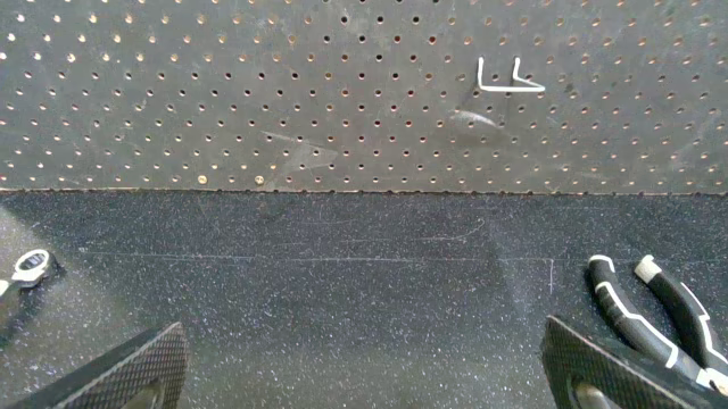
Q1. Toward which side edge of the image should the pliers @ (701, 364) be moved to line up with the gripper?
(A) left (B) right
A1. (A)

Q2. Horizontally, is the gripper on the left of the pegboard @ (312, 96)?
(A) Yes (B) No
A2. (B)

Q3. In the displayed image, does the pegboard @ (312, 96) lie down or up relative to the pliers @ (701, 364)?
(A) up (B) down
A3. (A)

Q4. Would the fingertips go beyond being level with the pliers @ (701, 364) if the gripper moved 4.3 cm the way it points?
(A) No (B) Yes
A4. (A)

